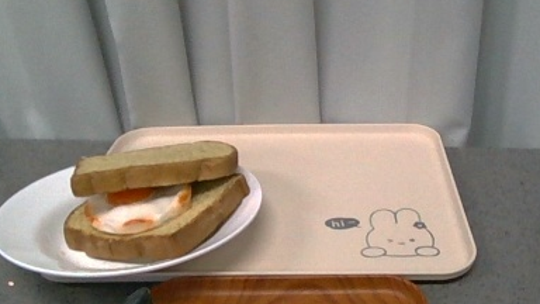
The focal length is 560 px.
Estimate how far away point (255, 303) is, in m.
0.438
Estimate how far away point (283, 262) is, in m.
0.481
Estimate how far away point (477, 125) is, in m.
0.672
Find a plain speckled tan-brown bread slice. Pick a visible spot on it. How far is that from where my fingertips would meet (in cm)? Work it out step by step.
Where the fingertips would meet: at (372, 302), depth ~ 10.0 cm
Plain speckled tan-brown bread slice: at (191, 162), depth ~ 46.6 cm
Ahead = object depth - fingertip depth = 46.6 - 10.0 = 36.6 cm
Right of the fingertips ~ -12.1 cm
Down from the fingertips ~ -3.4 cm
Straight-line distance = sqrt(ahead**2 + right**2 + down**2) = sqrt(36.6**2 + (-12.1)**2 + (-3.4)**2) = 38.7 cm
